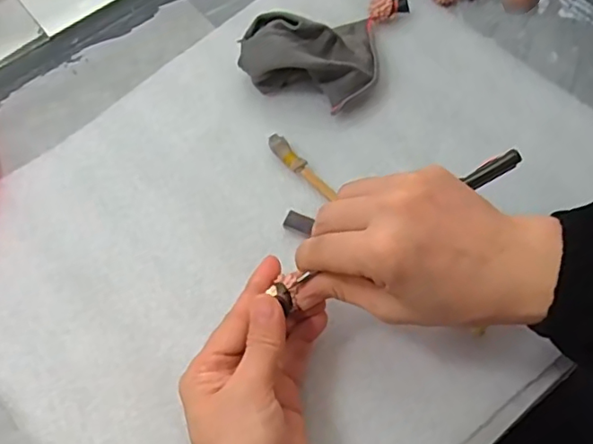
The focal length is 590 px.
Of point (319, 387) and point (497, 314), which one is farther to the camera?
point (319, 387)

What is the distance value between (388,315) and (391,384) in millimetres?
72

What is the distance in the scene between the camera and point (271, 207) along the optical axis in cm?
38.6

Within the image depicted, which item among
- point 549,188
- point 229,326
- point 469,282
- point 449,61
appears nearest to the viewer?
point 469,282

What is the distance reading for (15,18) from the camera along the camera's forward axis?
47.5cm

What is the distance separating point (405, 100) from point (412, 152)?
0.04 meters

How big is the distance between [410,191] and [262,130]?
17.4 centimetres

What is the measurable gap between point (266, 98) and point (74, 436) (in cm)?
25.0

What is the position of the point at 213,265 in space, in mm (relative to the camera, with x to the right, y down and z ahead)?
(-53, 28, 372)

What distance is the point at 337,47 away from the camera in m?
0.41

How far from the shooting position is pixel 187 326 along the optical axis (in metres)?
0.36

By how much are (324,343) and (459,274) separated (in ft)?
0.37

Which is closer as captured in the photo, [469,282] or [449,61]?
[469,282]

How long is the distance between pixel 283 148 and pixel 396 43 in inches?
5.02

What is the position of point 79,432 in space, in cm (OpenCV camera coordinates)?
(-12.1, 11.8, 33.2)

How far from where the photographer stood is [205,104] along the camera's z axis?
42.3 cm

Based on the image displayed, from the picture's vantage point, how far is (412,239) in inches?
9.98

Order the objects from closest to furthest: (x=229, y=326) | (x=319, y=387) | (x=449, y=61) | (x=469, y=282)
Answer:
(x=469, y=282) → (x=229, y=326) → (x=319, y=387) → (x=449, y=61)

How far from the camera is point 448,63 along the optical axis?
437 millimetres

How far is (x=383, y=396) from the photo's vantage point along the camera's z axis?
337mm

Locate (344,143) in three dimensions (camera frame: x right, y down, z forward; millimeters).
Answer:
(34, -55, 410)

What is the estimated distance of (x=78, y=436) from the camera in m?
0.33

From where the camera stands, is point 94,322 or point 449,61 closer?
point 94,322
